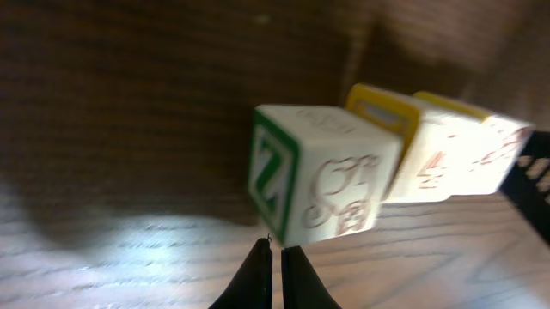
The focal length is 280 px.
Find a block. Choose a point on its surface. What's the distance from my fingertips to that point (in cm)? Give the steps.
Where the fingertips would meet: pixel (274, 253), depth ≈ 9.5 cm
Block: pixel (323, 155), depth ≈ 6.1 cm
Ahead = object depth − fingertip depth = 6.1 − 9.5 = -3.4 cm
Right of the fingertips ≈ 1.1 cm
Down from the fingertips ≈ -3.4 cm
Total distance = √(ahead² + right² + down²) = √((-3.4)² + 1.1² + (-3.4)²) = 4.9 cm
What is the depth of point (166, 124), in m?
0.075
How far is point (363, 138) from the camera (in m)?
0.066
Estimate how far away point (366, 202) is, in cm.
7.4
